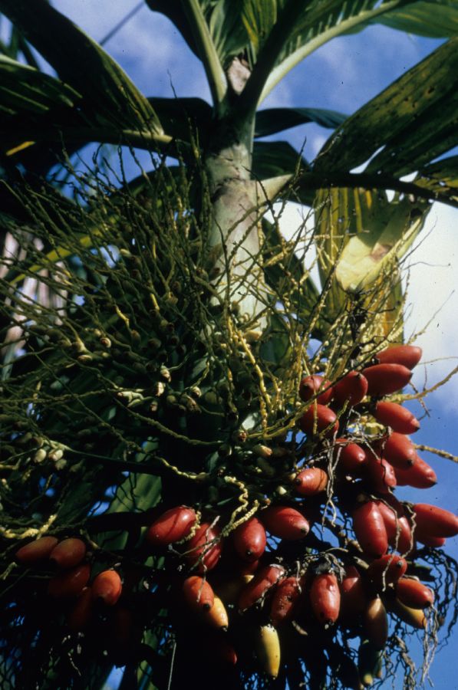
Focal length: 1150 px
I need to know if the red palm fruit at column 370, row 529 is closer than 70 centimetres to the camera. No.
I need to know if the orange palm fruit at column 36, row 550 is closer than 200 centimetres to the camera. Yes.
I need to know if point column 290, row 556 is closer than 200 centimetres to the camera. Yes.
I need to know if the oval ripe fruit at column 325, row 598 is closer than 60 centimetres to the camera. No.
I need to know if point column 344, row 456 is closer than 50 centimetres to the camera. No.
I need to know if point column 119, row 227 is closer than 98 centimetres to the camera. No.
